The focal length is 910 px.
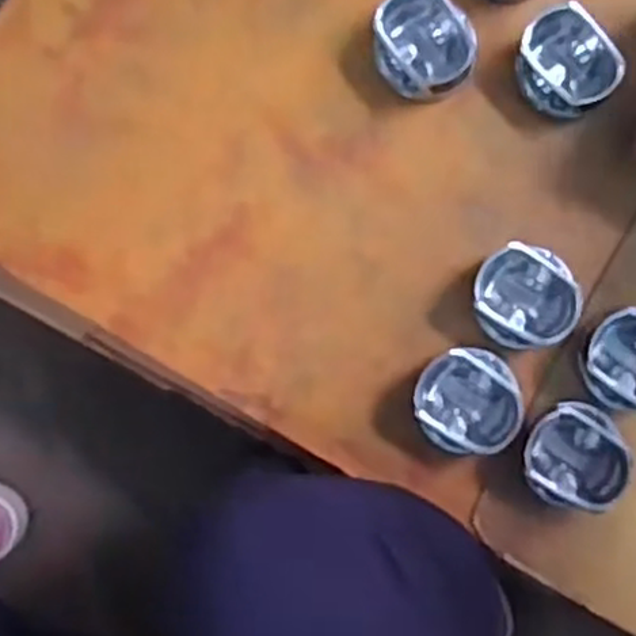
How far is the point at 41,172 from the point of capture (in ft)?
2.265

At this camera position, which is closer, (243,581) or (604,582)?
(243,581)

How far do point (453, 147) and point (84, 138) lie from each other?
0.889ft

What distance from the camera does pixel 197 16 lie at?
0.687 m

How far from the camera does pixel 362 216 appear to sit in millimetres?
677

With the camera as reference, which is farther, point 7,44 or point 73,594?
point 73,594

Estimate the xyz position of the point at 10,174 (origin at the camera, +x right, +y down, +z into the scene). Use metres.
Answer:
(-0.220, -0.106, 0.689)

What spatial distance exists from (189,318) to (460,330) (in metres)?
0.201

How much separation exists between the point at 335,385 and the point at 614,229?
0.782ft

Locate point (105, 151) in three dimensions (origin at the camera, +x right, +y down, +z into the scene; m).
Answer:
(-0.155, -0.124, 0.692)

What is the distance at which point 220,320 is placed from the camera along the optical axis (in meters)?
0.691

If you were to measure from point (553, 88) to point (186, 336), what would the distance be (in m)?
0.324

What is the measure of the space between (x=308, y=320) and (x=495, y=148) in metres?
0.190

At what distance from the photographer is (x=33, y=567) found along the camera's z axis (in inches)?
37.51

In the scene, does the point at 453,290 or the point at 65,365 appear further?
the point at 65,365

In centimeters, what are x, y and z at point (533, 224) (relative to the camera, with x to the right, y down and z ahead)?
(16.1, -7.0, 66.5)

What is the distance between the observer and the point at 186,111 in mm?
693

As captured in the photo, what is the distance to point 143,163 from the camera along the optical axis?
69.3cm

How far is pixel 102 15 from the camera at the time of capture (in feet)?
2.245

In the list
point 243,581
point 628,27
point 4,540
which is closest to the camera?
point 243,581

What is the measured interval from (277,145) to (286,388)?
7.14 inches

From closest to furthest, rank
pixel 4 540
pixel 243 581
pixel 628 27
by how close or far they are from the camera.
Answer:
pixel 243 581 → pixel 628 27 → pixel 4 540

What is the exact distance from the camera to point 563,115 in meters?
0.653
